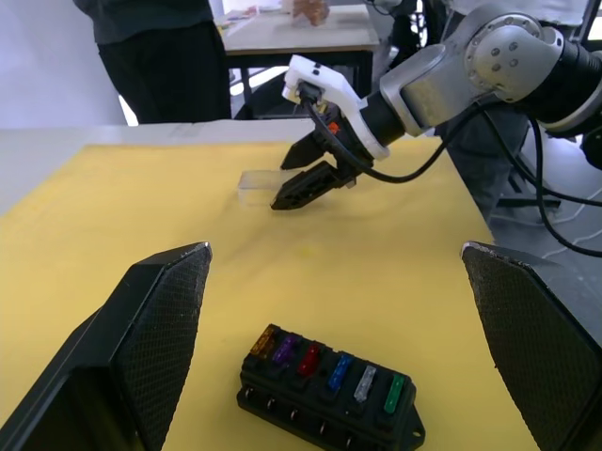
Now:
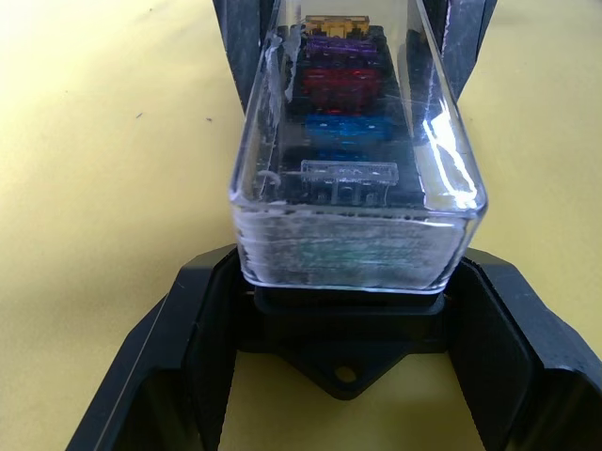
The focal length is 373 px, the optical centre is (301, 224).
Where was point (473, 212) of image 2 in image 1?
out of view
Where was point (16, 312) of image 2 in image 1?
out of view
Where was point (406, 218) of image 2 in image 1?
out of view
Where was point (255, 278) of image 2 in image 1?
out of view
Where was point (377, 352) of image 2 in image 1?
out of view
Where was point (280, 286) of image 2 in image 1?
out of view
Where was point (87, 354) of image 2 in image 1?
out of view
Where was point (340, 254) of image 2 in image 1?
out of view
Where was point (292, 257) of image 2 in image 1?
out of view
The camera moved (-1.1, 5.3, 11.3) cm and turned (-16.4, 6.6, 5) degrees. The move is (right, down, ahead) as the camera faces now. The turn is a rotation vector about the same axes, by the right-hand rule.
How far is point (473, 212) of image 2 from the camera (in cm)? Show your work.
Same point in image 1: out of view, so can't triangulate
Estimated depth ≈ 5.7 cm
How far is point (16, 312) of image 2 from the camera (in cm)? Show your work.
Same point in image 1: out of view, so can't triangulate
Estimated depth ≈ 10.2 cm
